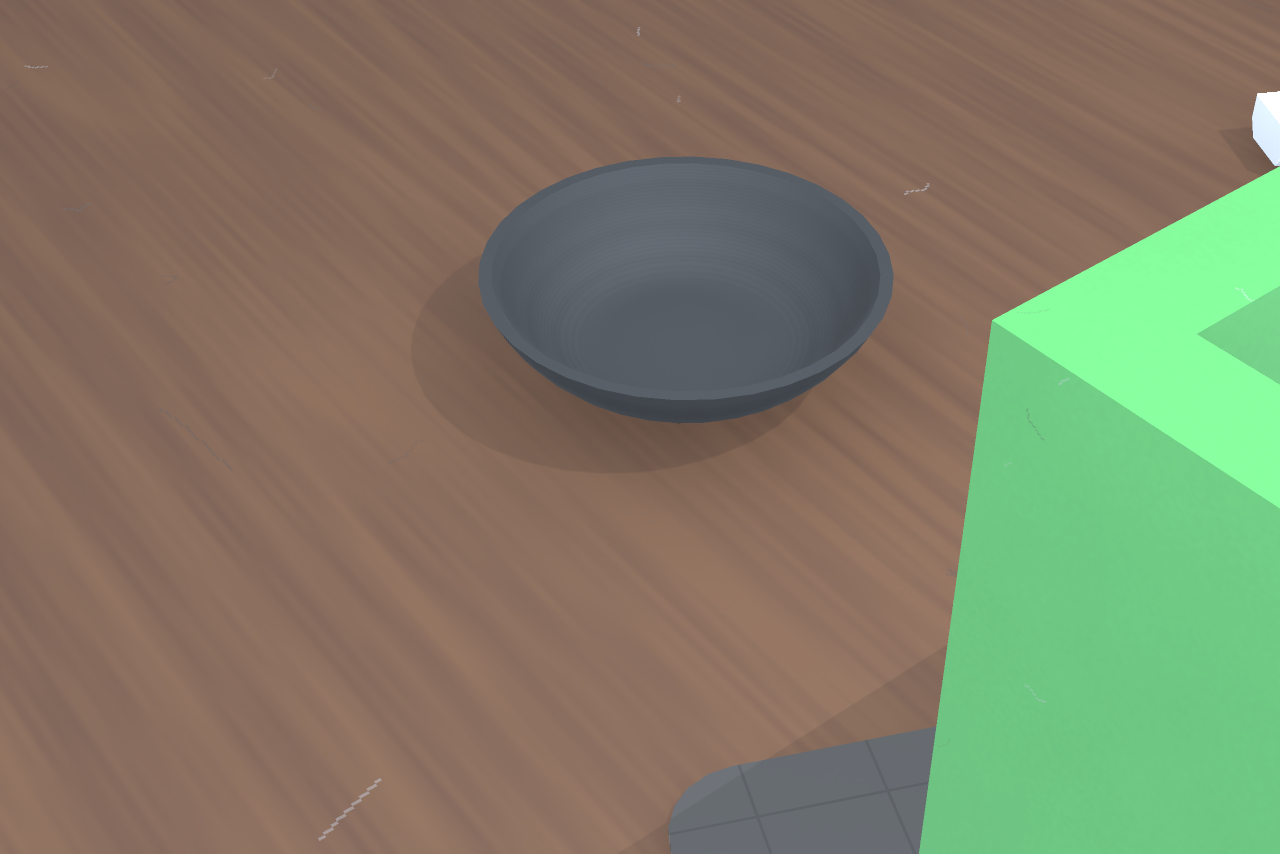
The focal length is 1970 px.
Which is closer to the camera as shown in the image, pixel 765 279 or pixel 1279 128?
pixel 765 279

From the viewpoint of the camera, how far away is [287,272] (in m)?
0.488

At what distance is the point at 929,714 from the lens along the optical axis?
377mm

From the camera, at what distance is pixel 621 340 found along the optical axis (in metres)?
0.460

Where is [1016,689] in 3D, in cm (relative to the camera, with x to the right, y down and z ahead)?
(4.0, 2.8, 21.1)

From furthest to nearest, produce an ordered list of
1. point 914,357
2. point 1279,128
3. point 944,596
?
point 1279,128, point 914,357, point 944,596

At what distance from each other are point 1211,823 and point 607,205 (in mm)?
306

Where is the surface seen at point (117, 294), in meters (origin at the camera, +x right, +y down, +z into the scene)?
(-0.128, -0.032, 0.482)

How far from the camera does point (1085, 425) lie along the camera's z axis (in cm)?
18.4

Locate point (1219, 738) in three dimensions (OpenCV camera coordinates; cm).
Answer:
(5.5, 3.0, 18.7)

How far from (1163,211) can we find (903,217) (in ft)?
0.221

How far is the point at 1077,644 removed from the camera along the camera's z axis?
0.654ft

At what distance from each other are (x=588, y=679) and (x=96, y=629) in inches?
3.95

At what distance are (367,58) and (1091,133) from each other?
8.13 inches

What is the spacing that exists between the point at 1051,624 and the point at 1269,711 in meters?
0.027

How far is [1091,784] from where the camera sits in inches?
8.16

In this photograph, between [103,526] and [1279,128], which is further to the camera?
[1279,128]

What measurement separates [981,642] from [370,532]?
0.736ft

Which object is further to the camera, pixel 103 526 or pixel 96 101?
pixel 96 101

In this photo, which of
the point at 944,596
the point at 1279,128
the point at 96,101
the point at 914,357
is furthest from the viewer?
the point at 96,101

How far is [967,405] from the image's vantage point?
0.447m

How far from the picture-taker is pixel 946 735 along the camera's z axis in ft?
0.742

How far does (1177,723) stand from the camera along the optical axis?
192 millimetres
